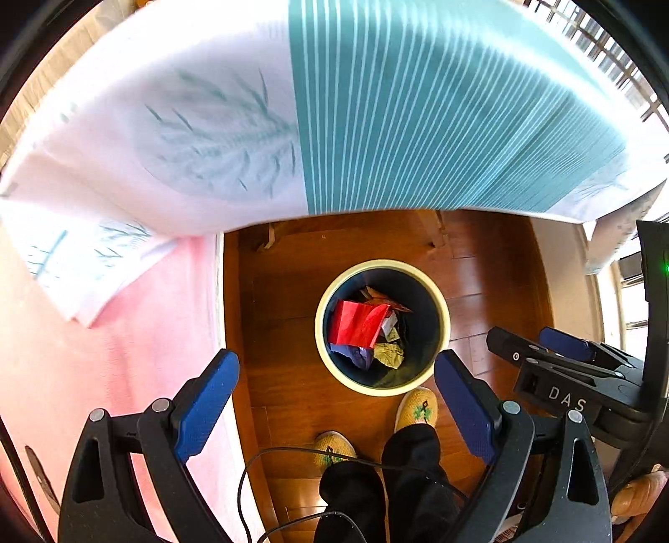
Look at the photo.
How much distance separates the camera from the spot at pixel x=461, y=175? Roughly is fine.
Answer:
That's 0.14 m.
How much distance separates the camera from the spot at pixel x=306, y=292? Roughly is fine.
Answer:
That's 0.69 m.
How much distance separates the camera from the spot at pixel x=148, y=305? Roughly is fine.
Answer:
That's 0.21 m.
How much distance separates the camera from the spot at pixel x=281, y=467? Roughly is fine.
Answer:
That's 0.59 m.
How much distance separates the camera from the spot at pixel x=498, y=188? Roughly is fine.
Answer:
That's 0.15 m.
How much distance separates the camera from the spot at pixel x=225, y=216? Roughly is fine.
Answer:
That's 0.16 m.
